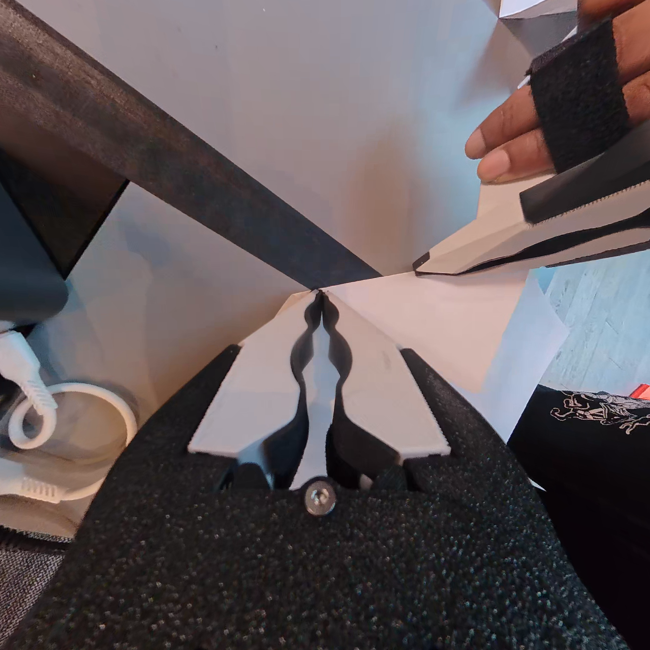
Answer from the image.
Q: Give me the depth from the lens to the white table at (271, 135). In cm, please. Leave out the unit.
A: 13.7
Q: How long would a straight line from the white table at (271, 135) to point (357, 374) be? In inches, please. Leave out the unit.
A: 5.0
